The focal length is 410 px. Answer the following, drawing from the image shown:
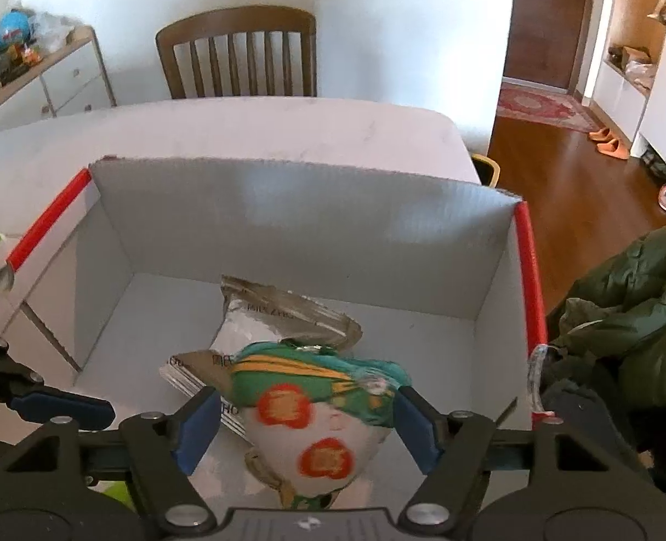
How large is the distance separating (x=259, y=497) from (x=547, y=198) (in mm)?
1784

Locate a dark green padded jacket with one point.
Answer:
[663, 326]

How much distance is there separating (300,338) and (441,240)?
10.2cm

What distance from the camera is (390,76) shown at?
1149mm

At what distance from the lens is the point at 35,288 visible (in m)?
0.204

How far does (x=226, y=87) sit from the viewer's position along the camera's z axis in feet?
3.651

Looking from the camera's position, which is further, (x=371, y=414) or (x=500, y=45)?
(x=500, y=45)

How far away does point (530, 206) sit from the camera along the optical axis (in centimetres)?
157.9

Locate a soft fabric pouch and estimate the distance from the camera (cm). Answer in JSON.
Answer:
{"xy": [317, 418], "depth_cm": 13.0}

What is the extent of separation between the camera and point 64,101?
0.965 meters

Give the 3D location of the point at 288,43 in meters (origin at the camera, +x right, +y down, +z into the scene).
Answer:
(-0.113, -0.622, 0.991)

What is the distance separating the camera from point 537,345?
149 millimetres

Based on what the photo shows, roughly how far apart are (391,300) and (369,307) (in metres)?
0.018

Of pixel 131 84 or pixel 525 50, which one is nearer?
pixel 131 84

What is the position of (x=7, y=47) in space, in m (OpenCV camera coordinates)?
(-0.990, -0.723, 0.825)

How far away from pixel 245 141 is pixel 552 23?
2798 millimetres

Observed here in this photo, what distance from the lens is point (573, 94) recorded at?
242.4 centimetres

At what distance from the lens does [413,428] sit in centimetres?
10.6

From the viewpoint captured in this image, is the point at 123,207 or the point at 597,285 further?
the point at 597,285
